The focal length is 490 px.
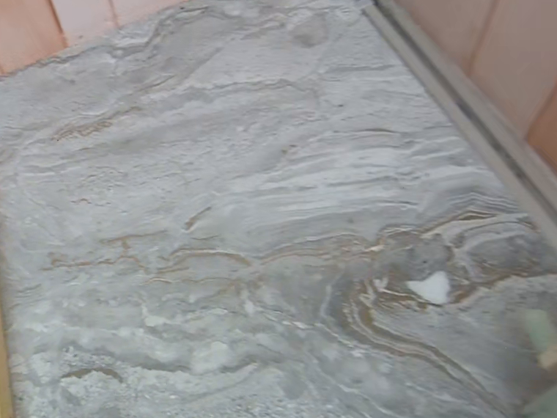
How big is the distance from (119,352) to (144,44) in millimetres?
264

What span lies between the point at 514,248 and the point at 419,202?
56mm

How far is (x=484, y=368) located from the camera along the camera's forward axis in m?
0.28

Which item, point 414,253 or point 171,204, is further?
point 171,204

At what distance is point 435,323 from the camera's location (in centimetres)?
29.5

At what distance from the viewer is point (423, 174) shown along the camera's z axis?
350 millimetres

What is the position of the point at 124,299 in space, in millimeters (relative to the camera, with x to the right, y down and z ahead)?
(-100, 54, 300)

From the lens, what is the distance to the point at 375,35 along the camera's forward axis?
1.387ft

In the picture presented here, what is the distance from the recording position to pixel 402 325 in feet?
0.96

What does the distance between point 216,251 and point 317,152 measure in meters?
0.10

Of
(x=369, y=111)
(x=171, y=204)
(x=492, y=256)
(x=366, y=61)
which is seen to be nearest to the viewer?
(x=492, y=256)

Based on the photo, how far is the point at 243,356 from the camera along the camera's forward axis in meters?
0.28

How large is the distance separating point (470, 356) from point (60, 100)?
0.34 m

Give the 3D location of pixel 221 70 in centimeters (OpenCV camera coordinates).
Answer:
(-5.0, -10.3, 41.0)

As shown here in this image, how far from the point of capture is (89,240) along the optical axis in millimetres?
324

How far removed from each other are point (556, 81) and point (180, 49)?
267 mm

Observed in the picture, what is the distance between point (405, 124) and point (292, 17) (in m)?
0.14

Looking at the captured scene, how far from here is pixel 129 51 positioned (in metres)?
0.43

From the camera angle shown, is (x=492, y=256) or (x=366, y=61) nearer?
(x=492, y=256)

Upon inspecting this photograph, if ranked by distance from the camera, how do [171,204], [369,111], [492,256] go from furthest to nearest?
[369,111]
[171,204]
[492,256]

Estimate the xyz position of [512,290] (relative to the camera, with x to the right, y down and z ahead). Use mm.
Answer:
(122, 44, 306)

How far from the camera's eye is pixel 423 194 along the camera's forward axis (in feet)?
1.12

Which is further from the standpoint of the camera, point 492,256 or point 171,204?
point 171,204
